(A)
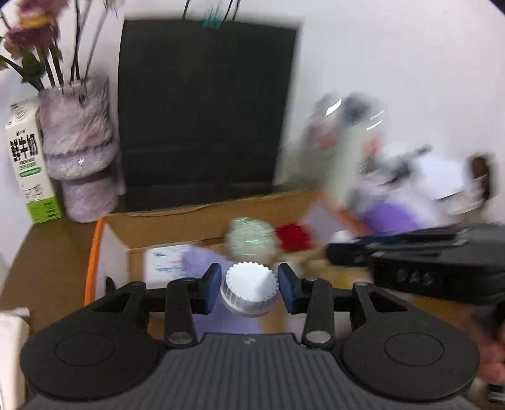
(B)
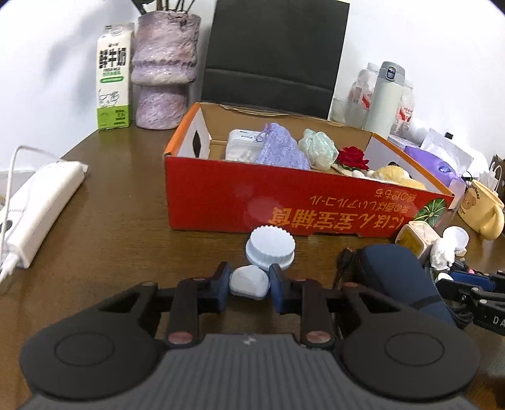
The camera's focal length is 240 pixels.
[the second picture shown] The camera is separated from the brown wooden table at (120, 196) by 23 centimeters.
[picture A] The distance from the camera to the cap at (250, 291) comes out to 13 centimeters.
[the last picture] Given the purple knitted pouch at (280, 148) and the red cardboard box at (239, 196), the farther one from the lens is the purple knitted pouch.
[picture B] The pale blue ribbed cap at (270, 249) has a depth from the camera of 18 centimeters.
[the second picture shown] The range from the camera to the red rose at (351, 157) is 35 centimeters.
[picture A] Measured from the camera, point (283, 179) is 46 centimeters away.
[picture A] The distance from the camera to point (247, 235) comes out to 30 centimeters.
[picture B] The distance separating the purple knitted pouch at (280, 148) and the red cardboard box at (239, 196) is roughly 13 centimeters.
